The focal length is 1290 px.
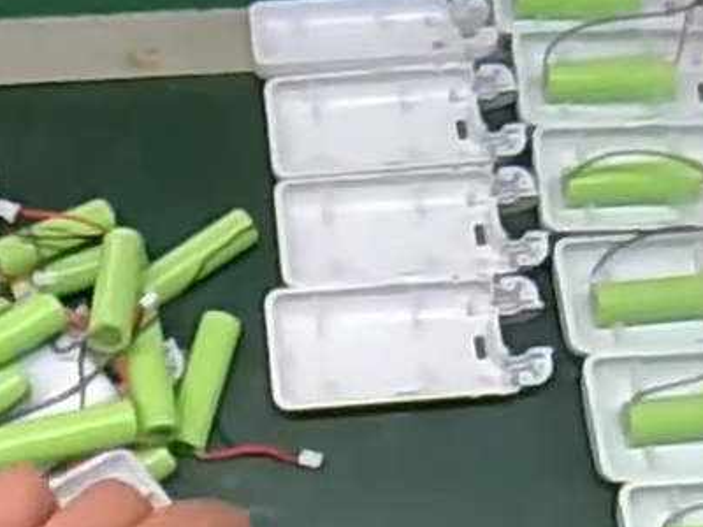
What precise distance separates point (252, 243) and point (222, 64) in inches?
3.63

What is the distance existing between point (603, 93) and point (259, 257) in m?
0.152

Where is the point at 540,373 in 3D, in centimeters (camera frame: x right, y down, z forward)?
(6.4, 3.7, 44.4)

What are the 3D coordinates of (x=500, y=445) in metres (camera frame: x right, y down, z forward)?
(0.050, 0.061, 0.440)

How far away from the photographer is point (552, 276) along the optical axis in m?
0.464

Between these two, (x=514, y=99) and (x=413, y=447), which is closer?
(x=413, y=447)

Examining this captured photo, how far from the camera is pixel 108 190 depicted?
478 mm

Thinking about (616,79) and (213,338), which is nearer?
(213,338)

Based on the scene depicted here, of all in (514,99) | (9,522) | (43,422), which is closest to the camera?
(9,522)

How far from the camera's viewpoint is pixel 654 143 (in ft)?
1.629

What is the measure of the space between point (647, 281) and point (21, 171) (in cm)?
23.1

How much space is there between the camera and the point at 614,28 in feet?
1.693

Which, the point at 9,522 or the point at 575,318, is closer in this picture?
the point at 9,522

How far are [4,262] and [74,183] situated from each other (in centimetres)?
5.2

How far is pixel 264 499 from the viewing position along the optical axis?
1.408 ft

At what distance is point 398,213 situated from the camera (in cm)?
48.0

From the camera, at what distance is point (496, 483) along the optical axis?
43.6 cm

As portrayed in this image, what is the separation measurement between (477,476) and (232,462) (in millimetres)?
82

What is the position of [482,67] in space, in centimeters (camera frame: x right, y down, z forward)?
(5.0, -7.6, 50.0)

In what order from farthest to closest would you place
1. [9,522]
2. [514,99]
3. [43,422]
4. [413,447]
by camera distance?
1. [514,99]
2. [413,447]
3. [43,422]
4. [9,522]

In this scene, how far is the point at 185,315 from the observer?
45.0cm

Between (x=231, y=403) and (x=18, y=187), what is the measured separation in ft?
0.376

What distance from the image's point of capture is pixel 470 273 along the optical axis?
1.515ft
